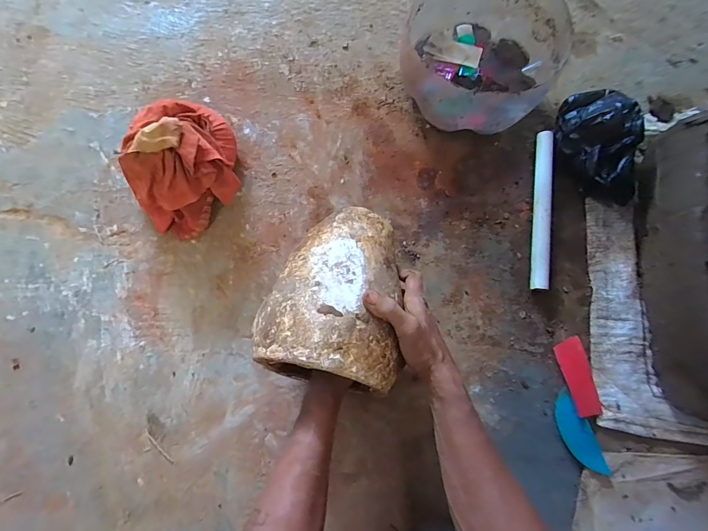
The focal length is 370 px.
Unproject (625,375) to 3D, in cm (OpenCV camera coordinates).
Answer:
(39.2, 15.9, 53.4)

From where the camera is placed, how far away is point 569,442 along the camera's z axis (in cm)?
51.7

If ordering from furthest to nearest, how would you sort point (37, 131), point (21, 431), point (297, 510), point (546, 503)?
1. point (37, 131)
2. point (21, 431)
3. point (546, 503)
4. point (297, 510)

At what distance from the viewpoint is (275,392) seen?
1.781 feet

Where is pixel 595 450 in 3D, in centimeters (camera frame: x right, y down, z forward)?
(33.4, 25.6, 51.2)

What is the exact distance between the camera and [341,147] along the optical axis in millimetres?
632

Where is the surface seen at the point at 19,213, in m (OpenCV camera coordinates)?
(-0.561, -0.087, 0.619)

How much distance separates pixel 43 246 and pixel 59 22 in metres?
0.43

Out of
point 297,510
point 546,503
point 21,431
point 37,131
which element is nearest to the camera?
point 297,510

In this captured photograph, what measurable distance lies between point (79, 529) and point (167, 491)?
0.13 m

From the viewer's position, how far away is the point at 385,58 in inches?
26.37

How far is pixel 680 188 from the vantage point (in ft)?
1.76

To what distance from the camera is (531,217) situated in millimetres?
594

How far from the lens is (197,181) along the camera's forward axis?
1.810ft

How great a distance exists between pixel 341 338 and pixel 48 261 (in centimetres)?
53.6

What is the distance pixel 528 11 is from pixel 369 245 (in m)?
0.50

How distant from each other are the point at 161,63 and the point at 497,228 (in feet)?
2.17

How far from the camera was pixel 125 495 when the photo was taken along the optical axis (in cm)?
51.9

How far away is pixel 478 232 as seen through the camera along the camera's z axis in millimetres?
601

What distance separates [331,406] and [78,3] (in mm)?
871

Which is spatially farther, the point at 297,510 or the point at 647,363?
the point at 647,363

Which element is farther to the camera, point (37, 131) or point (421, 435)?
point (37, 131)

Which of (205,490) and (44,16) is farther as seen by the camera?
(44,16)
